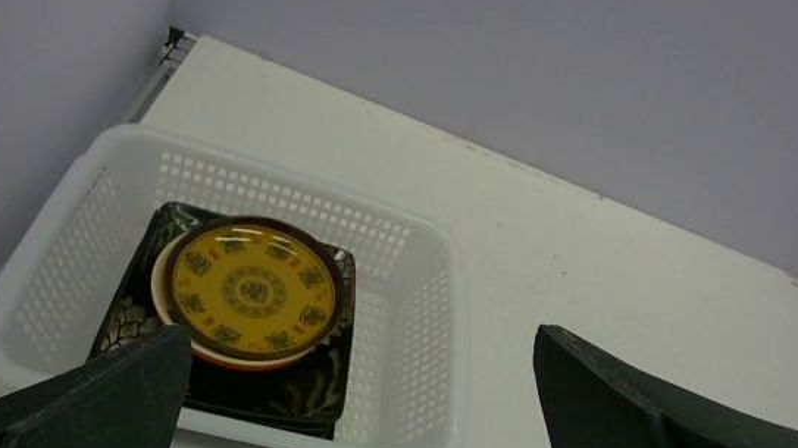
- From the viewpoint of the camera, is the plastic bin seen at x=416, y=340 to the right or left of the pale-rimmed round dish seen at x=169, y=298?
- Right.
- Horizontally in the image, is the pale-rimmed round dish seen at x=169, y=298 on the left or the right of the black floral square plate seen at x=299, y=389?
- Left.
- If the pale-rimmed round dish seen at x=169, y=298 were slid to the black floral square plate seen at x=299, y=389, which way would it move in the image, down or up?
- Down.
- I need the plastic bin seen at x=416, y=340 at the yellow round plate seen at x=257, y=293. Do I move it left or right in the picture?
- Left.
